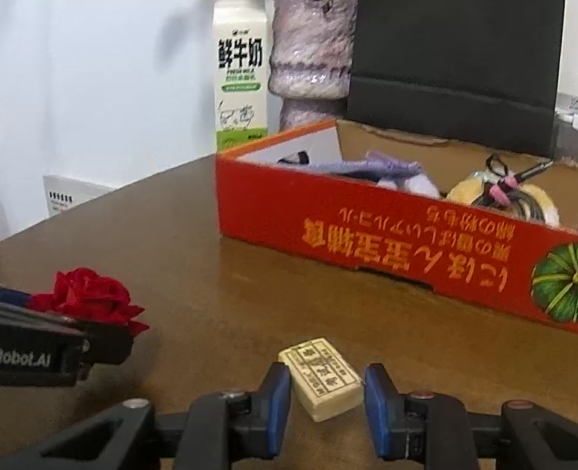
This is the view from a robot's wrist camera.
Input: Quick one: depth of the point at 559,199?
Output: Depth: 42.2cm.
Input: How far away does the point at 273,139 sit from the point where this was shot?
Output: About 42.8cm.
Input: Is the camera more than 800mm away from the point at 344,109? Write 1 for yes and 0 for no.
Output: 0
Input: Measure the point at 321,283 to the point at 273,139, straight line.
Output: I'd say 17.3cm.
